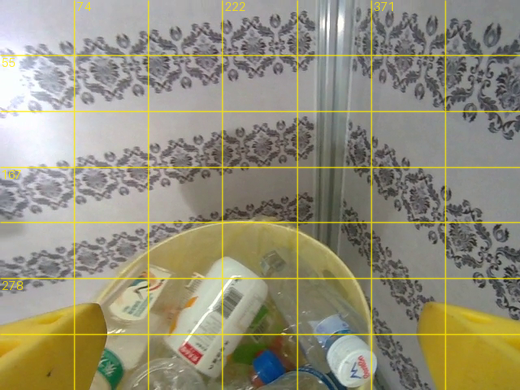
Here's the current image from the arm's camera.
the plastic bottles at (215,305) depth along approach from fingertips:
6.4 inches
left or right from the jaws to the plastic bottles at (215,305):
left
